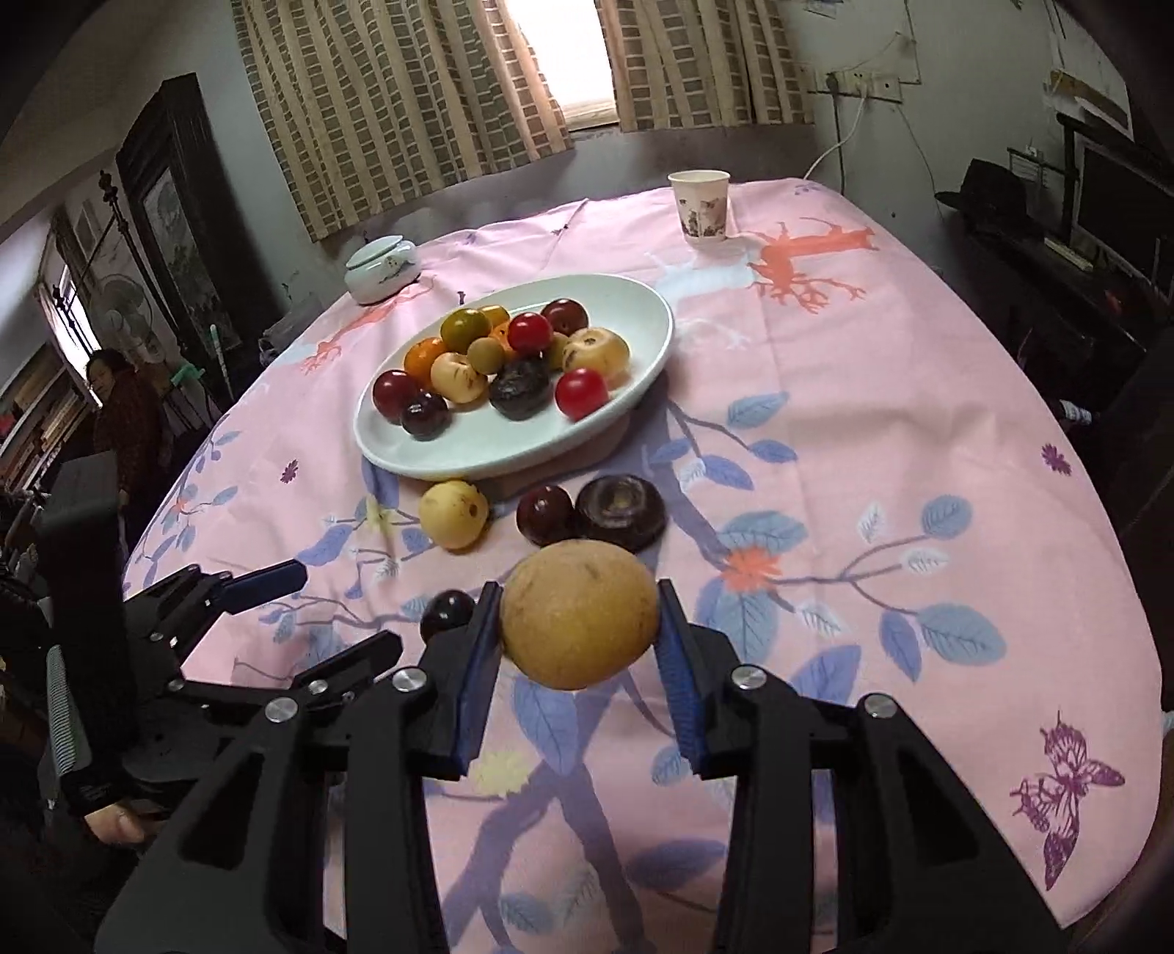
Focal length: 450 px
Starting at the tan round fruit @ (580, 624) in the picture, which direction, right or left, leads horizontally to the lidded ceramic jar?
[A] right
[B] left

B

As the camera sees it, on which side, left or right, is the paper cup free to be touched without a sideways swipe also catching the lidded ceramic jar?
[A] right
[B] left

A

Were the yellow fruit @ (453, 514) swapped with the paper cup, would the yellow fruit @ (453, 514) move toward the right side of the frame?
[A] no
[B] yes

B

